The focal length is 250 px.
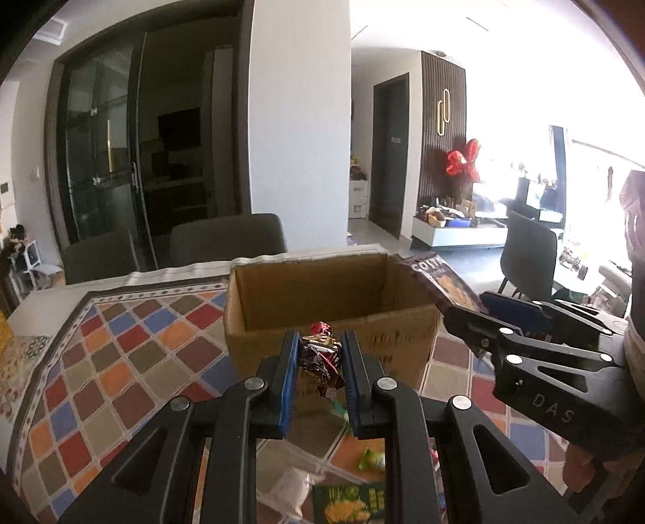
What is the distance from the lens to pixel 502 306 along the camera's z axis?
14.6 cm

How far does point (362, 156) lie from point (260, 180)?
2790 millimetres

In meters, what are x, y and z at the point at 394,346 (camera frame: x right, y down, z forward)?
(0.081, 0.077, 0.250)

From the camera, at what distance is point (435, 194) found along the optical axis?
2468 millimetres

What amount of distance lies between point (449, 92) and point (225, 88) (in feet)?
7.563

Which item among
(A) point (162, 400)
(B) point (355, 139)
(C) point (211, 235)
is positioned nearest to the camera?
(A) point (162, 400)

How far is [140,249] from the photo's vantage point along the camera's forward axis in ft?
4.460

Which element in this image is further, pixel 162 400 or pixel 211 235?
pixel 211 235

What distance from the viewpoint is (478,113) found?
6.805 ft

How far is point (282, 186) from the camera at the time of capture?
1.368 meters

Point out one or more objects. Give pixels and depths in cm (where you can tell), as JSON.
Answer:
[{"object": "chequered multicolour cloth", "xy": [101, 363]}, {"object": "green packet", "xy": [347, 500]}, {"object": "foil-wrapped candy", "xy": [321, 357], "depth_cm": 10.8}, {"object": "green sweet", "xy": [373, 460], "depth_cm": 21.3}, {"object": "open cardboard box", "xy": [323, 290], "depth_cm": 36.9}]

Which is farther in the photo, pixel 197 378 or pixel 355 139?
pixel 355 139

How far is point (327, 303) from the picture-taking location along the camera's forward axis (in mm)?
381

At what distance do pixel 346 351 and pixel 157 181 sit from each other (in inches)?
147.13

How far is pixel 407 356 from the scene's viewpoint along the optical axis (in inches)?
10.46

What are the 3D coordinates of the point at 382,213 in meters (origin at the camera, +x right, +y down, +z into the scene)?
(0.924, -0.900, 3.485)

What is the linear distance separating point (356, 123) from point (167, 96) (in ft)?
9.662

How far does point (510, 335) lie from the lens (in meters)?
0.101
